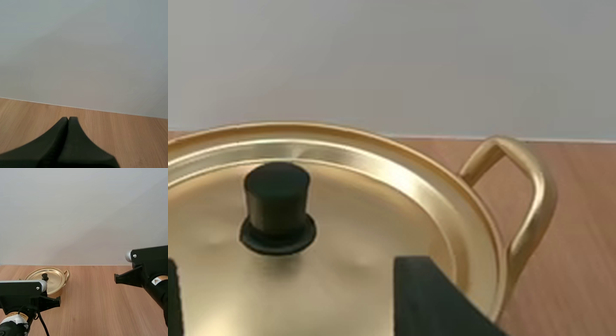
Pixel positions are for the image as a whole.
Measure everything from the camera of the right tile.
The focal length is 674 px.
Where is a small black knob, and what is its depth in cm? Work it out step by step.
Location: (277, 207)
Endpoints: (275, 253), (283, 163)
Size in pixels = sqrt((283 - 275)^2 + (253 - 163)^2) = 90 px
Physical size ≈ 3.2 cm
Depth = focal length * physical size / size in pixels = 674 * 3.2 / 90 = 24.0 cm
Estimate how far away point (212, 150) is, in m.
0.300
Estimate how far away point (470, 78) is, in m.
0.433
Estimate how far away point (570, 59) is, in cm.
42.7
